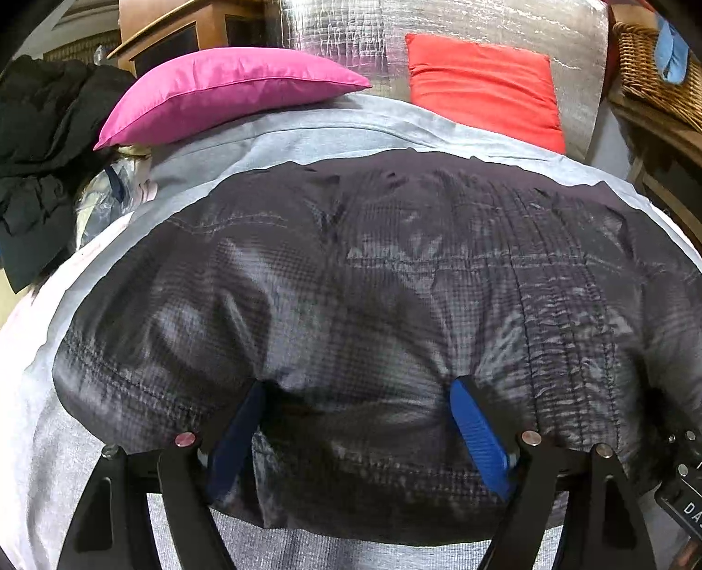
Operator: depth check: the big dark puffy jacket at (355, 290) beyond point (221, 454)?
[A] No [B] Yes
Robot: [B] Yes
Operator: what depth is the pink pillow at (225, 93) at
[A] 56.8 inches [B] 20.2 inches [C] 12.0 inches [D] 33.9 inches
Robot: [C] 12.0 inches
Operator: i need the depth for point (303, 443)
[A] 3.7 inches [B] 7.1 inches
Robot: [A] 3.7 inches
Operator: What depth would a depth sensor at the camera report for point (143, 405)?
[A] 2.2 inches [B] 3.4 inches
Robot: [B] 3.4 inches
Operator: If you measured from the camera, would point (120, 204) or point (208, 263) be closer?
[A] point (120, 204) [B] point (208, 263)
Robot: [B] point (208, 263)
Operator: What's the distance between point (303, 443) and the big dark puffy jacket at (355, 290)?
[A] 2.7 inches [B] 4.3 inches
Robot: [A] 2.7 inches
